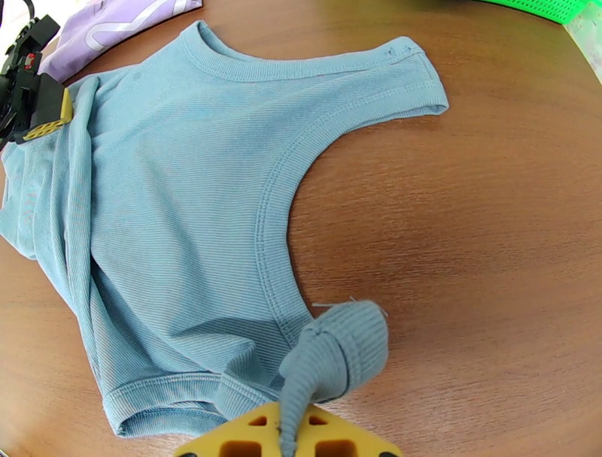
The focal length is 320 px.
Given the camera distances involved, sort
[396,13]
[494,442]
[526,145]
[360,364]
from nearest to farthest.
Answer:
[360,364]
[494,442]
[526,145]
[396,13]

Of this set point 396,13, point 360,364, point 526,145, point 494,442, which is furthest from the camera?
point 396,13

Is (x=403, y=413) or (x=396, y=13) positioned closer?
(x=403, y=413)

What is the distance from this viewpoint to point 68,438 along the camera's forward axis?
0.626 feet

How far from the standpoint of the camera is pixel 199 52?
0.214 meters

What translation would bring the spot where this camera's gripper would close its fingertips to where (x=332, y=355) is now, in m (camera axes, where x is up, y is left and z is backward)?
(0.015, -0.010, -0.007)

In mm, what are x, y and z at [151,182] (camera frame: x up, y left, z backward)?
(47, 102, -205)

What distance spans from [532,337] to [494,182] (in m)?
0.105

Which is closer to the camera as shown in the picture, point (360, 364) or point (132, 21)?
point (360, 364)

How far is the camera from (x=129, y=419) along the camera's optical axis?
17.0 cm

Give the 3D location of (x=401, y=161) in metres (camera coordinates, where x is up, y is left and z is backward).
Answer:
(0.055, -0.067, -0.185)

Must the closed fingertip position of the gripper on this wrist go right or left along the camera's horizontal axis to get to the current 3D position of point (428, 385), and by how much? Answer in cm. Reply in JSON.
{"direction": "right", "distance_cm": 7.6}

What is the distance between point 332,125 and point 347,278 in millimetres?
97

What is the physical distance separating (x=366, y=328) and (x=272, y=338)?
81 mm

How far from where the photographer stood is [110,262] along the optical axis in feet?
0.646

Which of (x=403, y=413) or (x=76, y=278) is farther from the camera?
(x=76, y=278)

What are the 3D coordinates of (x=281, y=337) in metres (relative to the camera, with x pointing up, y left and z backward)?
(-0.050, 0.008, -0.175)

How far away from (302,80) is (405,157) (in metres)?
0.091

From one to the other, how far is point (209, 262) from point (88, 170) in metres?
0.146

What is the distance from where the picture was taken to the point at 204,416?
172 millimetres

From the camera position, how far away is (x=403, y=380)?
163 millimetres

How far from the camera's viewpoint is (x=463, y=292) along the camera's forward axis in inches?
6.50

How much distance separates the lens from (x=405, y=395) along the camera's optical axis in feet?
0.527

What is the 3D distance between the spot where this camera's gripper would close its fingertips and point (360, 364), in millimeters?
25

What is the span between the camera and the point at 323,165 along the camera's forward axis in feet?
0.633

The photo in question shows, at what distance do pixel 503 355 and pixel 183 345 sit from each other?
0.649ft

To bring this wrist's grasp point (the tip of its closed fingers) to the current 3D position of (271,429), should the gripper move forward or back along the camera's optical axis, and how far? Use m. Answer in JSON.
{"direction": "back", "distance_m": 0.019}
